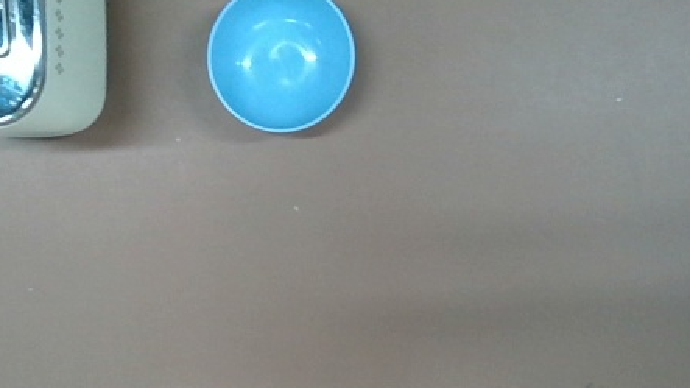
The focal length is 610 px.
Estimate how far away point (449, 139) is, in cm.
61.3
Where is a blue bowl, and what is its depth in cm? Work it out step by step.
Pixel: (279, 41)
Opposite edges: (207, 56), (354, 56)
Size in pixels = 354 - 207 = 147 px
Real size ≈ 13.8 cm
Depth = focal length * real size / size in pixels = 610 * 13.8 / 147 = 57.3 cm
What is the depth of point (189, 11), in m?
0.60
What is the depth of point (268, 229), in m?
0.63
